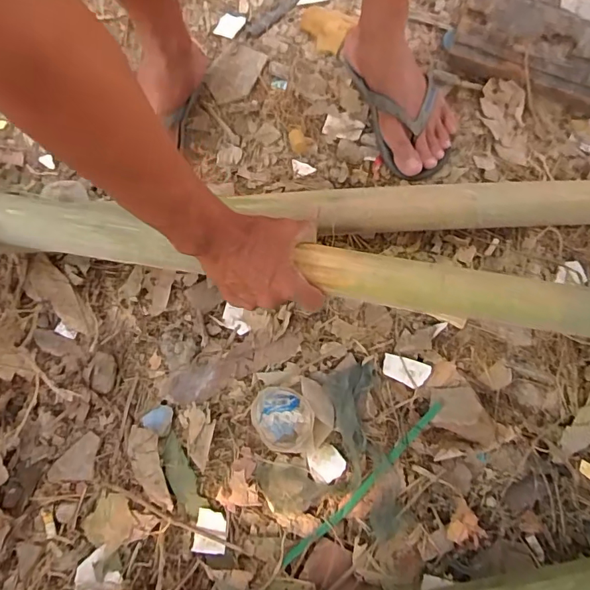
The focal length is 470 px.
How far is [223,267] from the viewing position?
0.47m

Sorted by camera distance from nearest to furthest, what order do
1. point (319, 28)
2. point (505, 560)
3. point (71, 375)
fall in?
point (505, 560) < point (71, 375) < point (319, 28)

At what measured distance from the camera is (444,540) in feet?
1.63

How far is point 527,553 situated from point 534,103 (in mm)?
614

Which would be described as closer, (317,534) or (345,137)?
(317,534)

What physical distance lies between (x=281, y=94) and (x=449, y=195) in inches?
12.44

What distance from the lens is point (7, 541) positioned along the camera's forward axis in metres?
0.48

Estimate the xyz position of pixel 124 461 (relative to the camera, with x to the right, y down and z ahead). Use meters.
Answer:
(-0.189, 0.185, 0.520)

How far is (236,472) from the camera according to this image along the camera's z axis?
20.54 inches

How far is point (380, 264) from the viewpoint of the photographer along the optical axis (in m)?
0.51

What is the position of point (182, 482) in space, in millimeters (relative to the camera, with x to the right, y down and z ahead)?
(-124, 206, 517)

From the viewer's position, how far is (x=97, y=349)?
0.56m

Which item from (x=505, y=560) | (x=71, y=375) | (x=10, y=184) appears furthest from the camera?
(x=10, y=184)

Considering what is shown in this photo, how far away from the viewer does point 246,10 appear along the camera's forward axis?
0.79m

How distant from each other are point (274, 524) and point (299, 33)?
0.72 metres

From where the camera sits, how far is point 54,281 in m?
0.58

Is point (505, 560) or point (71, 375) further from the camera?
point (71, 375)

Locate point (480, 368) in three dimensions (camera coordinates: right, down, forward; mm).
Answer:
(225, 88, 567)

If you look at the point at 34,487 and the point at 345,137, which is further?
the point at 345,137

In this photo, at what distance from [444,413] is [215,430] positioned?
0.26 metres

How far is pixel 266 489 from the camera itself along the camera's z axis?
517 millimetres

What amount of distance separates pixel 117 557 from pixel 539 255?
2.001 feet

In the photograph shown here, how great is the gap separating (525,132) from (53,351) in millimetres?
716
